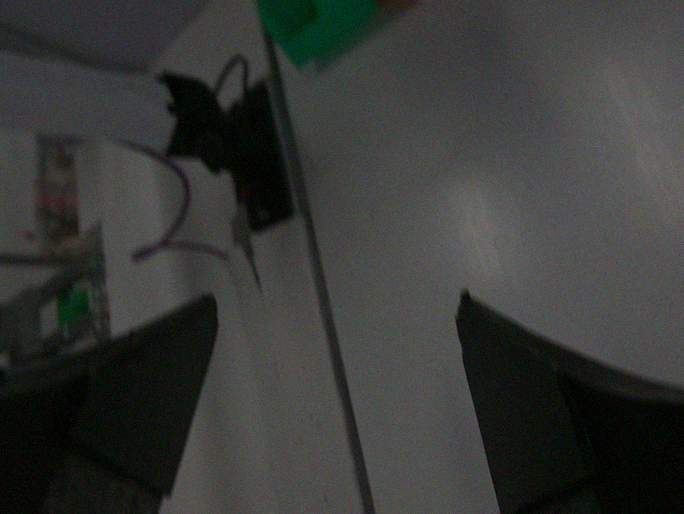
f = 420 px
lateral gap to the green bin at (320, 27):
Left 31 mm
